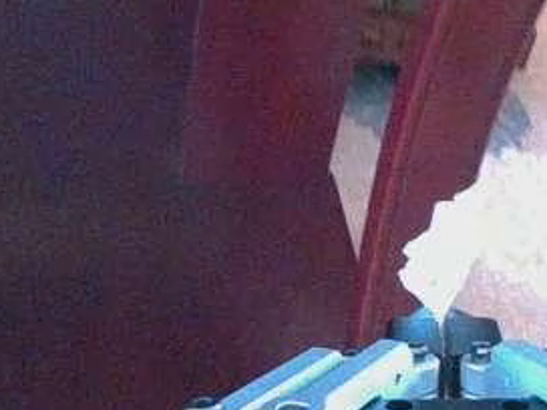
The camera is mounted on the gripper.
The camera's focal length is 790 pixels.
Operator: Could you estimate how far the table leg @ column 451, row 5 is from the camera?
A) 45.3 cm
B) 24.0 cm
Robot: A
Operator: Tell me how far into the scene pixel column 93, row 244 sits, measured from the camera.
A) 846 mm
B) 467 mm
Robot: A
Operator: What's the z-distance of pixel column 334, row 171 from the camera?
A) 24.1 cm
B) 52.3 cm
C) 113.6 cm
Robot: C
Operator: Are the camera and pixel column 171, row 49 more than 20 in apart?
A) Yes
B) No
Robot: A
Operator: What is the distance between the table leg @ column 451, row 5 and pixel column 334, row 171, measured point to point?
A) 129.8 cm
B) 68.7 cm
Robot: B
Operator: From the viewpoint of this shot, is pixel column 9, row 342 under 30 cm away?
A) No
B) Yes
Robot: A
